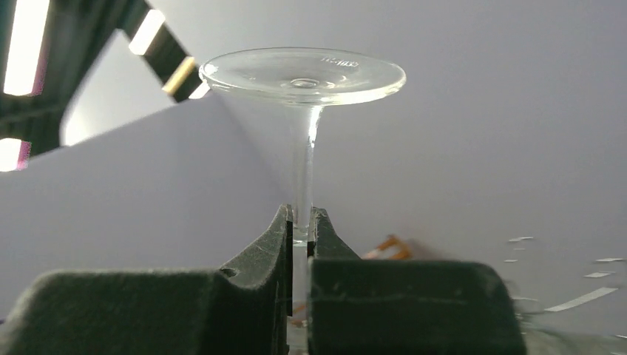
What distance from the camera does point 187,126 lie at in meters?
0.877

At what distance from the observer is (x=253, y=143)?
98.6 centimetres

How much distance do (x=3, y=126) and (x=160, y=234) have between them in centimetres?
318.4

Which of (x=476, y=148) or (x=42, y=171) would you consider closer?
(x=476, y=148)

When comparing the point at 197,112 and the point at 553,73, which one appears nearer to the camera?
the point at 553,73

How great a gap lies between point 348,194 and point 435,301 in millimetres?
828

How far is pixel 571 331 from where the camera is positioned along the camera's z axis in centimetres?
65.3

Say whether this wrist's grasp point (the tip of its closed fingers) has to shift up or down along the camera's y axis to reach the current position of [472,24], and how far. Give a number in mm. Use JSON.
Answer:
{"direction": "up", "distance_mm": 257}

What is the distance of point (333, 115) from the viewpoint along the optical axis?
76.0 cm

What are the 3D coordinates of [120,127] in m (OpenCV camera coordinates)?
(-0.483, -0.118, 0.775)

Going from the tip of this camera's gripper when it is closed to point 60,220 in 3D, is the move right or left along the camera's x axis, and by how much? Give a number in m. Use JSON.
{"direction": "left", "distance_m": 0.524}

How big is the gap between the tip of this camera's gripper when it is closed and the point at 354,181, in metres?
0.678

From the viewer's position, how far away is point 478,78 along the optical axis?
532 mm

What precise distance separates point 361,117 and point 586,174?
1.357 ft

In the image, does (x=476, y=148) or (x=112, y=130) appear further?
(x=112, y=130)

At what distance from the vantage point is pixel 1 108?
279.4 centimetres

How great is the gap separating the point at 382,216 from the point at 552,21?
1.709 feet

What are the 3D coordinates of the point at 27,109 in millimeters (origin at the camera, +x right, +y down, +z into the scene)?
(-2639, -606, 2871)

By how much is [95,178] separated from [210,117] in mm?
334

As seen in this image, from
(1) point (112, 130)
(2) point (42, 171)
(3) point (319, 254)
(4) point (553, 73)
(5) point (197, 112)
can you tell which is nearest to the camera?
(3) point (319, 254)

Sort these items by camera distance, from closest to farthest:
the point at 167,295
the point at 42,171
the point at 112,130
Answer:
the point at 167,295
the point at 42,171
the point at 112,130

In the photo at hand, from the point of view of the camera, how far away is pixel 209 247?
814 millimetres

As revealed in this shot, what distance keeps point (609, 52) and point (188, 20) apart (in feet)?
3.083

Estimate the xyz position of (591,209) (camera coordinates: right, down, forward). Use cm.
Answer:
(45.2, 5.6, 52.7)

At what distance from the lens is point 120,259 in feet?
2.267

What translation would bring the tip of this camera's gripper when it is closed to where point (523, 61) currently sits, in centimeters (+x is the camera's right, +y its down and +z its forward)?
(31.7, -19.4, 33.6)

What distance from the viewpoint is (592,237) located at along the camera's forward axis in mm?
547
